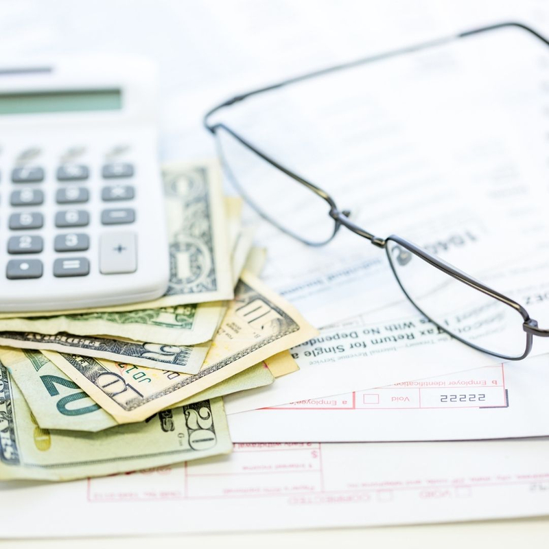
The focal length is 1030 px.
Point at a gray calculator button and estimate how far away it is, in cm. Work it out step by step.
Location: (118, 253)
Opposite edges: (110, 274), (125, 232)
Size in pixels = √((125 - 110)² + (274 - 232)²) = 45 px
Real size ≈ 1.4 cm
Depth = focal length · real size / size in pixels = 1030 · 1.4 / 45 = 32.0 cm
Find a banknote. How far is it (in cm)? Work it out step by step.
Location: (223, 360)
Opposite edges: (91, 395), (299, 315)
Size in pixels = √((299 - 91)² + (395 - 315)²) = 223 px
Real size ≈ 6.8 cm
Depth = focal length · real size / size in pixels = 1030 · 6.8 / 223 = 31.4 cm
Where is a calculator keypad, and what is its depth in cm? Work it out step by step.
Location: (68, 219)
Opposite edges: (0, 222), (134, 213)
Size in pixels = √((134 - 0)² + (222 - 213)²) = 134 px
Real size ≈ 4.3 cm
Depth = focal length · real size / size in pixels = 1030 · 4.3 / 134 = 33.1 cm
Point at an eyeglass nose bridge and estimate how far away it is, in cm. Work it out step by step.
Location: (353, 227)
Opposite edges: (330, 210), (384, 246)
Size in pixels = √((384 - 330)² + (246 - 210)²) = 65 px
Real size ≈ 2.1 cm
Depth = focal length · real size / size in pixels = 1030 · 2.1 / 65 = 33.3 cm
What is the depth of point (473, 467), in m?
0.297
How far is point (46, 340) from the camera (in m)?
0.316
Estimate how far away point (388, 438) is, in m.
0.301
